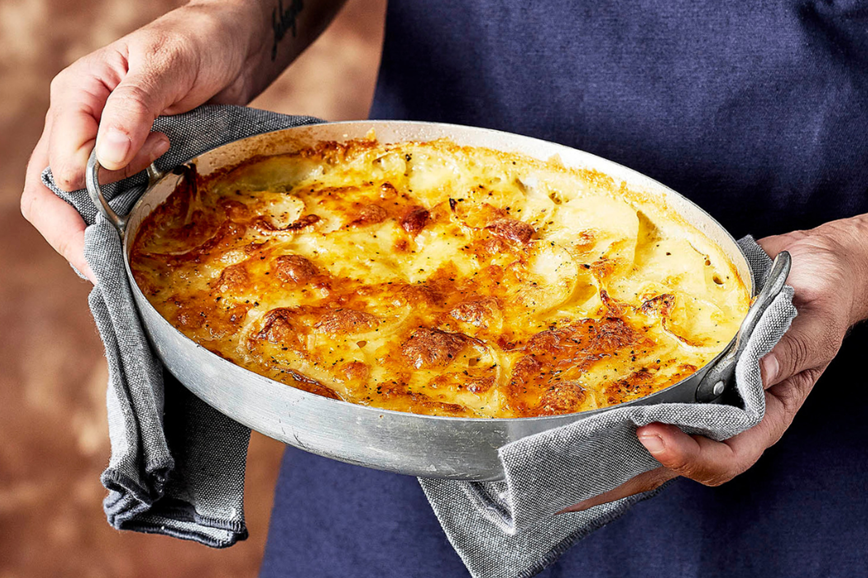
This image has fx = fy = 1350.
Measured in 3D, the distance from the metal baking dish located at 399,427 to the grey kitchen towel located at 147,400 is 17.0 cm.
